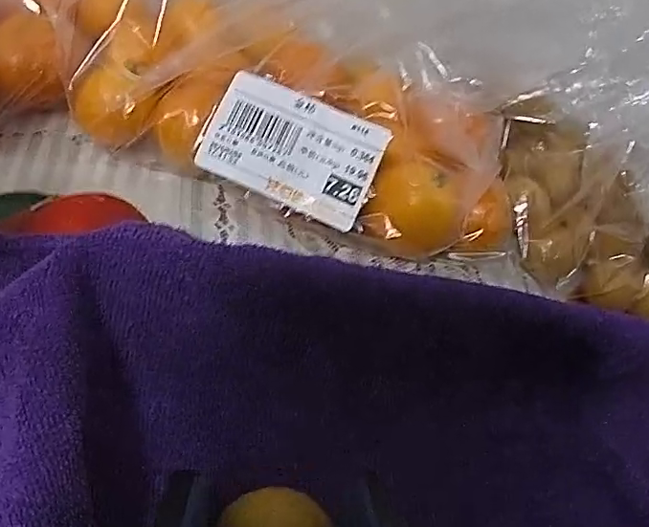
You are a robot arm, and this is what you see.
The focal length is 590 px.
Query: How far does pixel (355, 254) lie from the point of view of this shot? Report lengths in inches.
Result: 7.9
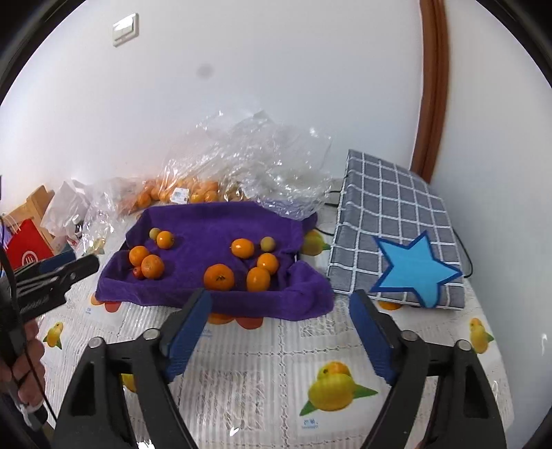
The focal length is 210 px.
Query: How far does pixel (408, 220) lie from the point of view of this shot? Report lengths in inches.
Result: 13.6
